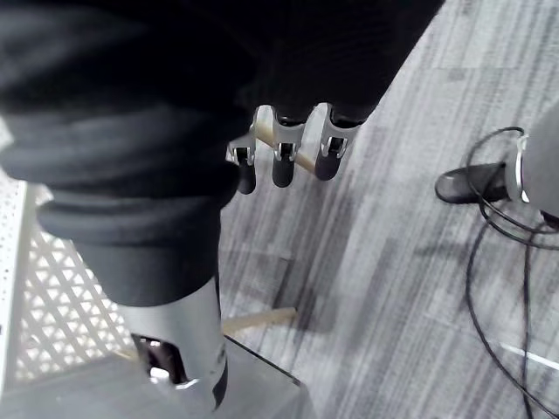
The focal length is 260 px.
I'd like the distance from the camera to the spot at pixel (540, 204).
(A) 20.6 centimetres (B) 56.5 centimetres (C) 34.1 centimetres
C
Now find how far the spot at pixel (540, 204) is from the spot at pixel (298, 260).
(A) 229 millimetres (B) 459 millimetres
B
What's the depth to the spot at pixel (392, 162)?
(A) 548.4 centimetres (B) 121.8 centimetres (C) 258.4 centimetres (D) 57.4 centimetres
D
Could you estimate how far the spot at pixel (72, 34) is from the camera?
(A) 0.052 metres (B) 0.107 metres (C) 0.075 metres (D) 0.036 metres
D
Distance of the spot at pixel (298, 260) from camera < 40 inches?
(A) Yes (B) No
A
